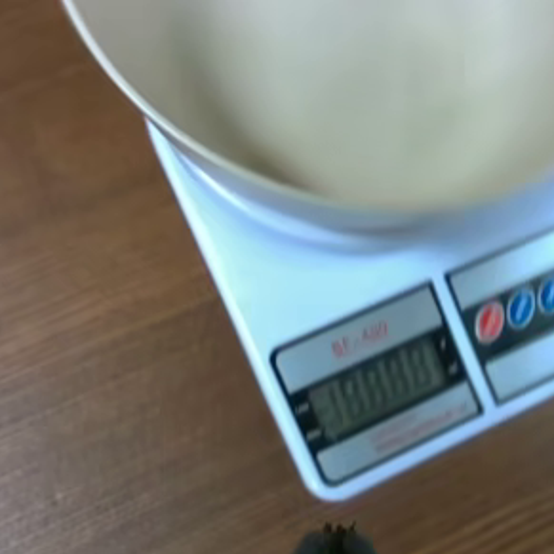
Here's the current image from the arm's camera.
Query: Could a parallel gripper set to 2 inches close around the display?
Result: Yes.
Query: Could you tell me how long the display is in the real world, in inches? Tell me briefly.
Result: It's about 2.0 inches long.
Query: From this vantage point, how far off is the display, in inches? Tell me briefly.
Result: The display sits about 9.1 inches away.
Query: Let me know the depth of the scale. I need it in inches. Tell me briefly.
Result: 9.2 inches, roughly.
